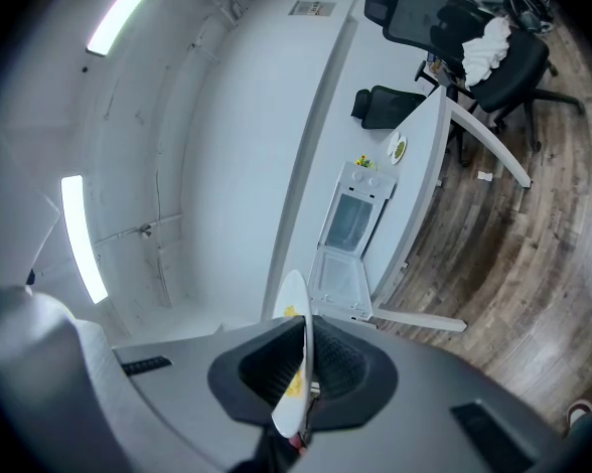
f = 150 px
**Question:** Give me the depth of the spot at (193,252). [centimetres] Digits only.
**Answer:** 224.0

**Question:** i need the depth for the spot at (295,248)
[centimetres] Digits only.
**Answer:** 199.6

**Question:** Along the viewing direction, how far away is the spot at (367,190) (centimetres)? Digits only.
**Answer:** 67.5

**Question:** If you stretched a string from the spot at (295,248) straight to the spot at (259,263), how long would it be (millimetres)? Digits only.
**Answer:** 539

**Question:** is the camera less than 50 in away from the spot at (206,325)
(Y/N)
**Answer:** N

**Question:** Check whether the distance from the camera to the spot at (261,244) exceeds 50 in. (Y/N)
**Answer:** Y

